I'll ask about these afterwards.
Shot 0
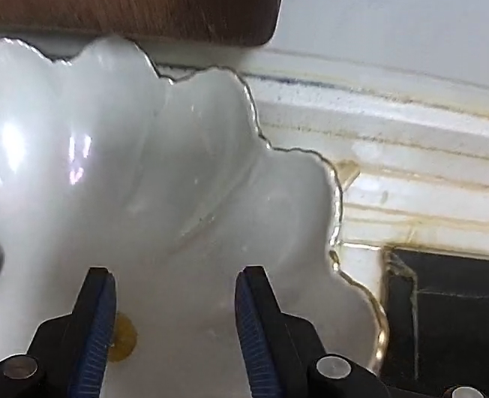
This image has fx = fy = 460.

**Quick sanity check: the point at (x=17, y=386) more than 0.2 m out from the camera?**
no

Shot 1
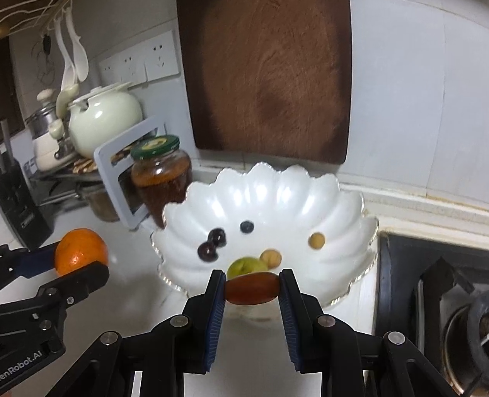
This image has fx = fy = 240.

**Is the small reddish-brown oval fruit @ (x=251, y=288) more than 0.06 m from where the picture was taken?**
yes

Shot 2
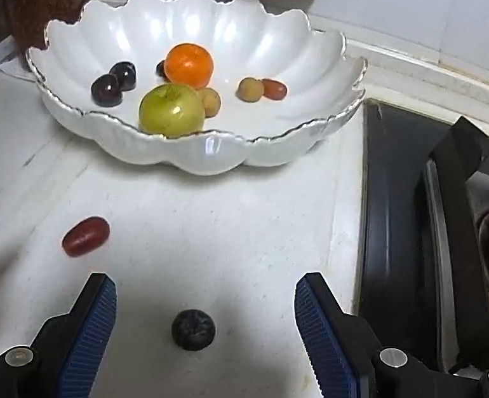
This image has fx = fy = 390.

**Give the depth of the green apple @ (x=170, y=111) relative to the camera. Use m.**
0.264

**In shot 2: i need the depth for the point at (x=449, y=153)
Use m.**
0.279

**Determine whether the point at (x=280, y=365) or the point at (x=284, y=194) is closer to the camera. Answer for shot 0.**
point at (x=280, y=365)

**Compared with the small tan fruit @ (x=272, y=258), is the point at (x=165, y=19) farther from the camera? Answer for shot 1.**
yes

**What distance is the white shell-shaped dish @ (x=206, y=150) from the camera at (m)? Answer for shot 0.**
0.216

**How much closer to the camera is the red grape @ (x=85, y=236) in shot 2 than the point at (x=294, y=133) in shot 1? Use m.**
0.122

